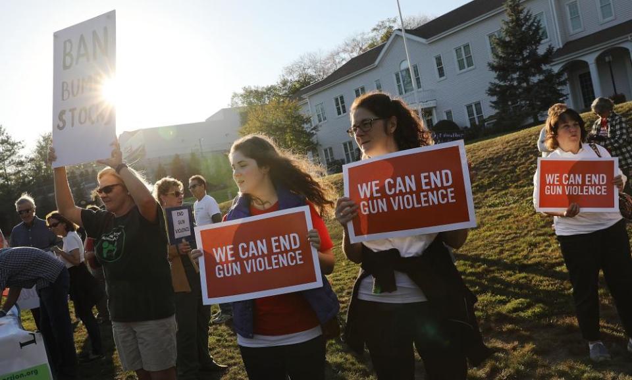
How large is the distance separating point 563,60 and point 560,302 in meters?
26.7

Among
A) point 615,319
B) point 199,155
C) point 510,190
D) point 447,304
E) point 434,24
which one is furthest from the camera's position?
point 199,155

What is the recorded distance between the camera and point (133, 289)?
3975mm

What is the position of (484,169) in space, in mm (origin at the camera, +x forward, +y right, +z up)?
(15594, 4936, 599)

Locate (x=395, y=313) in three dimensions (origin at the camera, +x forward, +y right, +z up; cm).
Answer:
(295, 44, -68)

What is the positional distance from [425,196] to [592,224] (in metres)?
2.33

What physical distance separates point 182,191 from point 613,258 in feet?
14.8

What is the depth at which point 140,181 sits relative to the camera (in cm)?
389

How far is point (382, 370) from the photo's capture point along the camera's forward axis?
2988mm

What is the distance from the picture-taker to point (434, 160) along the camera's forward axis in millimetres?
3020

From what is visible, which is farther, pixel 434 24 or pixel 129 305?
pixel 434 24

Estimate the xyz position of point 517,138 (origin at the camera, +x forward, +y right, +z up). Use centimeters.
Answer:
(1728, 656, 167)

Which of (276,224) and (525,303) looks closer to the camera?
(276,224)

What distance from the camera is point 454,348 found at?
2.89 m

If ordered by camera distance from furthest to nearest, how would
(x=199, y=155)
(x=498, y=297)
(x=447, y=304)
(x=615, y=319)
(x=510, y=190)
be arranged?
1. (x=199, y=155)
2. (x=510, y=190)
3. (x=498, y=297)
4. (x=615, y=319)
5. (x=447, y=304)

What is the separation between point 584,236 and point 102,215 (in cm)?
404

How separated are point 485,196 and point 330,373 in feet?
29.7

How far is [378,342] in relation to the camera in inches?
117

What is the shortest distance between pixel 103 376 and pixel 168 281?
399 cm

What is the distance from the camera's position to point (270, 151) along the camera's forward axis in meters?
3.47

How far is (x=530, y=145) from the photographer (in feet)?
52.2

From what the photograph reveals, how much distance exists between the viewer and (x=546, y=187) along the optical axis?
15.5 ft

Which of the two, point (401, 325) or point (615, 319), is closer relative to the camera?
point (401, 325)
